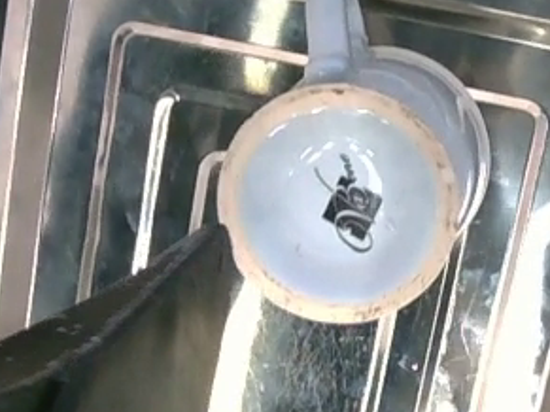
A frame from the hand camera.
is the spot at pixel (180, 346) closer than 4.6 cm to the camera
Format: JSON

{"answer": false}

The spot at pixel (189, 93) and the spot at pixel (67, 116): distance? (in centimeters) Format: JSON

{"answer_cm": 5.4}

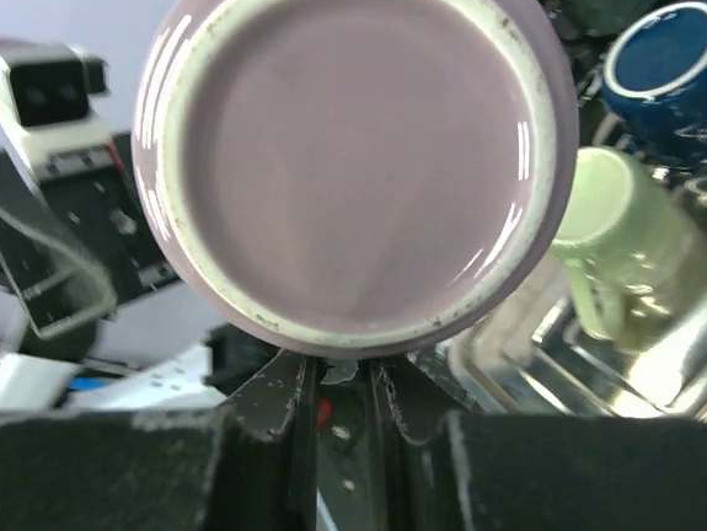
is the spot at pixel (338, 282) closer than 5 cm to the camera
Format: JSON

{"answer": false}

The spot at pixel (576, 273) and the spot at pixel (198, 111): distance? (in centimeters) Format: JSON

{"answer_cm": 30.5}

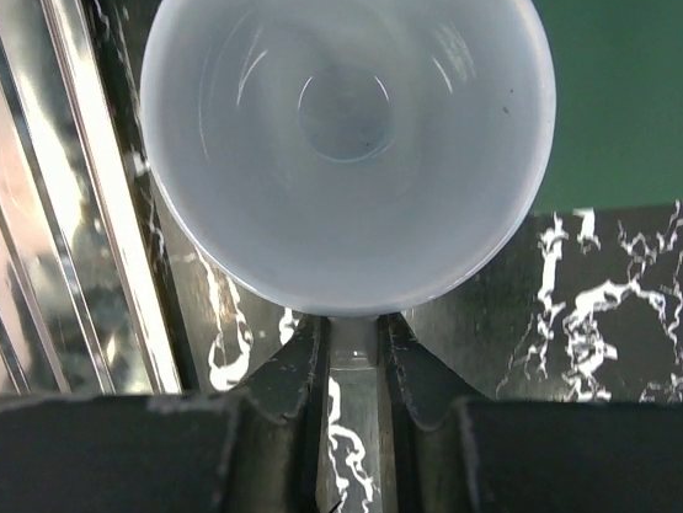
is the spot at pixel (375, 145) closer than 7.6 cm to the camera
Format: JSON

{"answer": false}

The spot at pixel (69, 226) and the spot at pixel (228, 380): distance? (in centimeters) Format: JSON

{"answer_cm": 10.3}

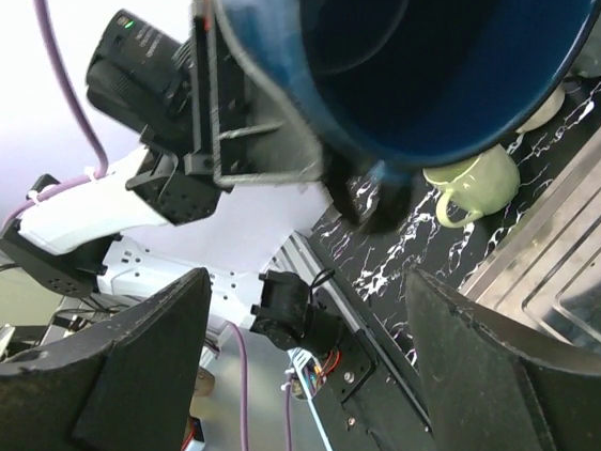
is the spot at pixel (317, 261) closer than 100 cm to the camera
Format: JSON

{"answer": true}

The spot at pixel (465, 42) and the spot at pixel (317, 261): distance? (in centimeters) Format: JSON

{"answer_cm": 64.1}

